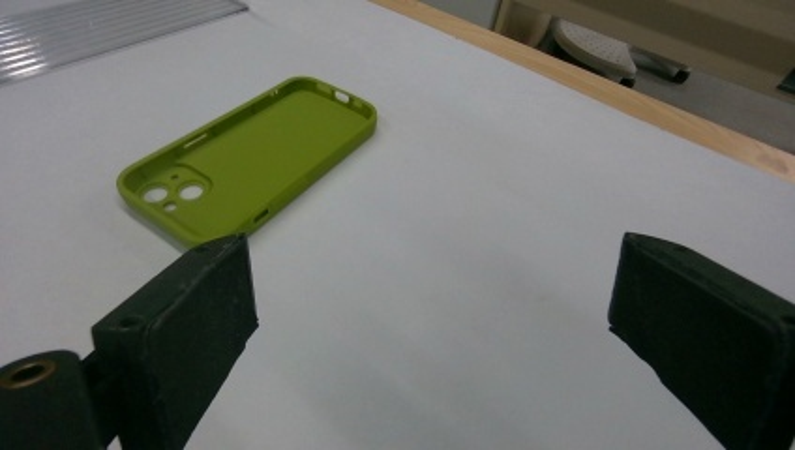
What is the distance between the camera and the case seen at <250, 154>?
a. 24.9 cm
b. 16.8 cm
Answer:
a
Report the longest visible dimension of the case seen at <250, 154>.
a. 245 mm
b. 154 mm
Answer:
b
